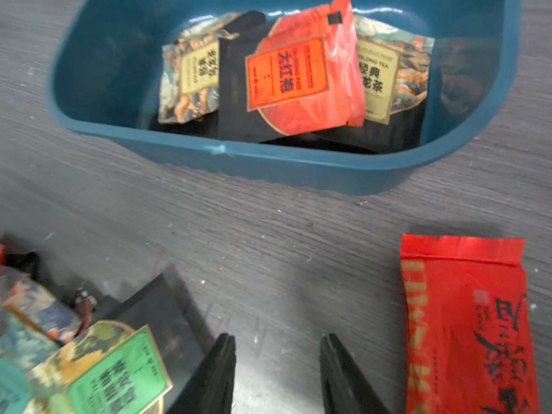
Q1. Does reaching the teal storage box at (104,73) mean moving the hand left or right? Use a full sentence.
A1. With the gripper as reference, the teal storage box at (104,73) sits to the left.

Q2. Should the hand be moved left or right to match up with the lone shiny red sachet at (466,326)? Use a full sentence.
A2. To line up with the lone shiny red sachet at (466,326), the gripper must shift right.

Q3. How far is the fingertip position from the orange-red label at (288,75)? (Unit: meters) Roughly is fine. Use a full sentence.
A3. The orange-red label at (288,75) sits 0.12 m from the gripper's fingertips.

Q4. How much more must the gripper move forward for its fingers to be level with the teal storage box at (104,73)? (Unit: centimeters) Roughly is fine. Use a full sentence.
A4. Depth-wise, along the approach, the teal storage box at (104,73) lies in front of the fingers by 13 cm.

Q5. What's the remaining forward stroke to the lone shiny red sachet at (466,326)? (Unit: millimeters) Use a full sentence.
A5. The approach-axis offset between the TCP and the lone shiny red sachet at (466,326) is 14 mm.

